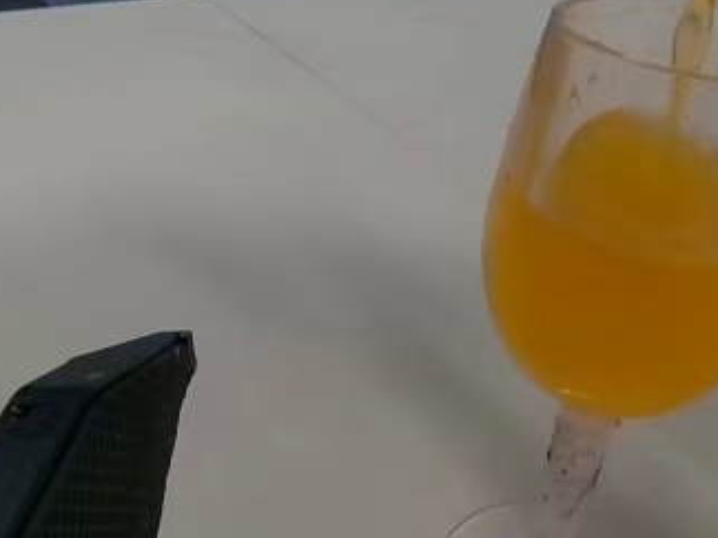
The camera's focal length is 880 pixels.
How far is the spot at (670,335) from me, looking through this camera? approx. 175 mm
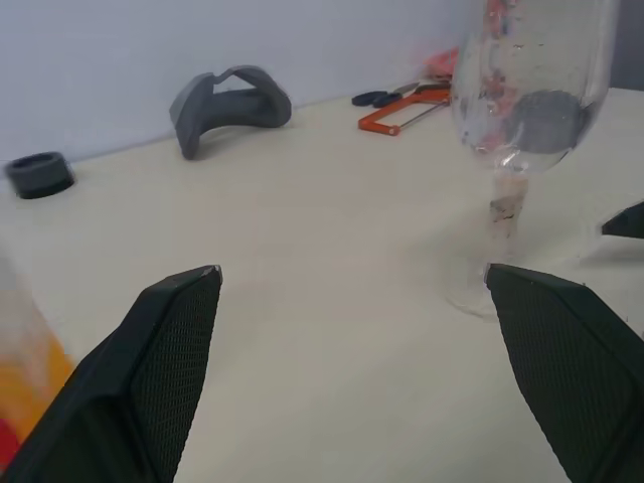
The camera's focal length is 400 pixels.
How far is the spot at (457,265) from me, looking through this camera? approx. 283 mm
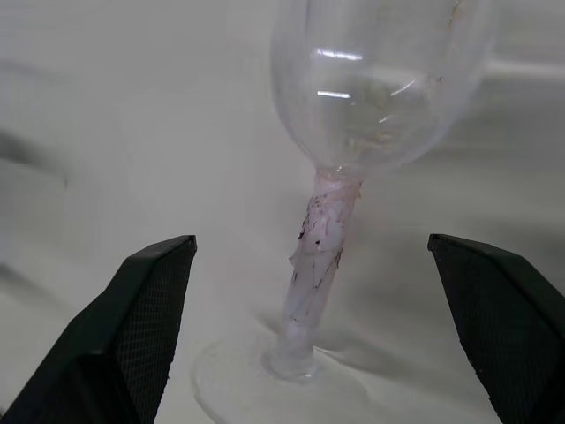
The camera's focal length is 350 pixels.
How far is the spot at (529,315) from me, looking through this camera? approx. 64 mm
